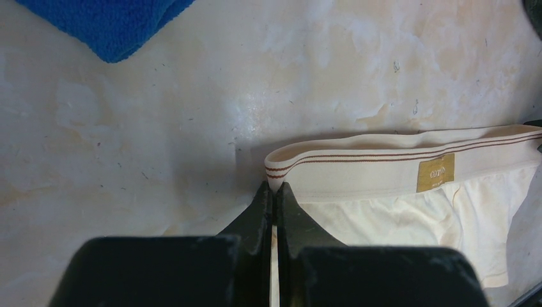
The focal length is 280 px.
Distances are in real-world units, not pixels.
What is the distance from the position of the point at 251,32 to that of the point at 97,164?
0.287 ft

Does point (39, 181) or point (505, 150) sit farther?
point (505, 150)

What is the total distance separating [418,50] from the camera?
0.605ft

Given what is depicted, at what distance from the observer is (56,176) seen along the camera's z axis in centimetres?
10.5

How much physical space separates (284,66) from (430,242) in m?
0.211

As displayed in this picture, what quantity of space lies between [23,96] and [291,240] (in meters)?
0.104

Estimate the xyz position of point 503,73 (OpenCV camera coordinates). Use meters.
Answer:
(0.203, -0.072, 0.243)

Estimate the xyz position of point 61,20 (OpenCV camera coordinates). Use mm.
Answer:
(-66, -41, 84)

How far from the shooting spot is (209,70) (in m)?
0.123

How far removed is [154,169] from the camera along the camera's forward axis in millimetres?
122

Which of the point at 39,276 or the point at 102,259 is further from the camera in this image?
the point at 39,276

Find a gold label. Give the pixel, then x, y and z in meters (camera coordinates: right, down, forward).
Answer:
(436, 173), at (0.127, 0.015, 0.215)

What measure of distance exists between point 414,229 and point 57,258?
236mm

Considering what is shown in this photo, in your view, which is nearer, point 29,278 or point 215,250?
point 215,250

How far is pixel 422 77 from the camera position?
0.631ft

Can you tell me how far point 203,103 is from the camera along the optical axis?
12.6 centimetres

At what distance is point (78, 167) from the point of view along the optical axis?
0.356ft

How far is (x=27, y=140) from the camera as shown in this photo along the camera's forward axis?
0.324 feet
